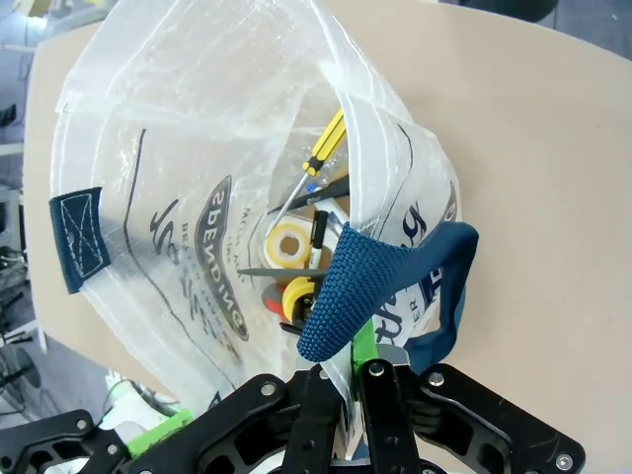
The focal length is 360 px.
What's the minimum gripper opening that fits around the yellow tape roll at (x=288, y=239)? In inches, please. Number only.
1.9
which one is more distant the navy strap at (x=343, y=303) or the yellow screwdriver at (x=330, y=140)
yellow screwdriver
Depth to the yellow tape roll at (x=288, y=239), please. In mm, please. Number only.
390
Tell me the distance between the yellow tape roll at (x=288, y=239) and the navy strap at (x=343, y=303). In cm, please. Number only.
30.3
